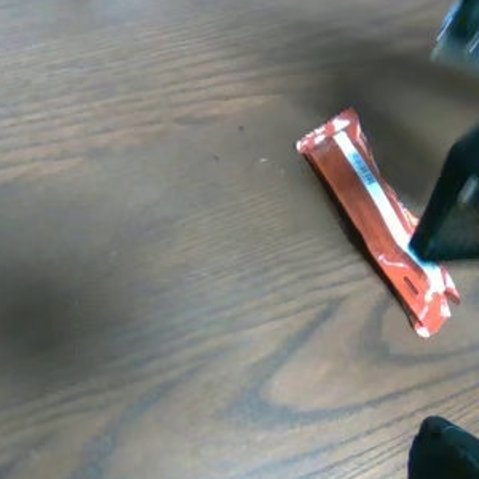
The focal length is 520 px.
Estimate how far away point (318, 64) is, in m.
0.474
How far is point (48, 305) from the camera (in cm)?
34.8
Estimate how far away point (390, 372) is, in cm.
35.6
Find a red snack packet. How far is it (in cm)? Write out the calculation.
Position in the image: (332, 147)
Opposite edges: (323, 126), (446, 316)
Apparent span = √((446 - 323)² + (316 - 126)²) = 226 px
True span ≈ 17.0 cm
Distance = focal length × true span / apparent span = 520 × 17.0 / 226 = 39.1 cm
